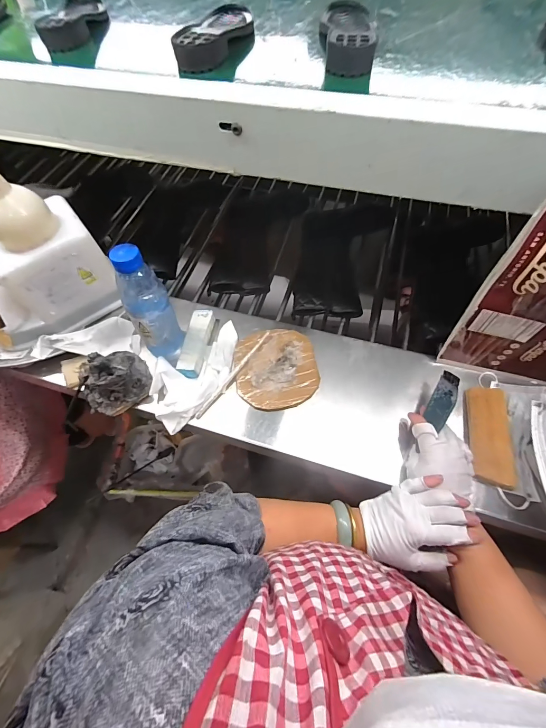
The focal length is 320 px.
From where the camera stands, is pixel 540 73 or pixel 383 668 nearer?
pixel 383 668

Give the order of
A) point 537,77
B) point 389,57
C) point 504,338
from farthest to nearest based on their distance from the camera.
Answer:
point 504,338 → point 389,57 → point 537,77

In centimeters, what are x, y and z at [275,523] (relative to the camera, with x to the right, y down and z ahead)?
(0.4, 19.3, 38.9)

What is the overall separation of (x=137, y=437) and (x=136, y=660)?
0.800 metres

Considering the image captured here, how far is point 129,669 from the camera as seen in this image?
0.152 meters

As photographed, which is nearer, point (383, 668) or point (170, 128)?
point (383, 668)

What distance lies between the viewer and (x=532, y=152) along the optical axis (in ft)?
1.008

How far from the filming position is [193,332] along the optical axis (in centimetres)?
57.8

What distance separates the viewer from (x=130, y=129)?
41.2 cm

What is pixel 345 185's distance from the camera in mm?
375

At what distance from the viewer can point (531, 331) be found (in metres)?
0.446

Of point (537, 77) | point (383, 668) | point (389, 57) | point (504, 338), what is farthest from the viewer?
point (504, 338)

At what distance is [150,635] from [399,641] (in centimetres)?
17.5

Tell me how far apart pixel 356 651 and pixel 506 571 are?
0.289 meters

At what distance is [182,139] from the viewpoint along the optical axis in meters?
0.407

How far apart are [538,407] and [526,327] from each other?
110mm

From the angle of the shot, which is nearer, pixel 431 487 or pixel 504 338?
pixel 431 487

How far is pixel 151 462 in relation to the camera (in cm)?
90.9

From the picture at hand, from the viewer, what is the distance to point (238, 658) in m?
0.160

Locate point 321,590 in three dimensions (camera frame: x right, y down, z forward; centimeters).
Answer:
(3.6, 16.9, 23.9)

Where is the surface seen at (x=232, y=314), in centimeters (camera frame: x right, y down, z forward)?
(-8.4, -10.2, 65.7)

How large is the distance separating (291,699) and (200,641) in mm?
54

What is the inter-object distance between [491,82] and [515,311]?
0.879 feet
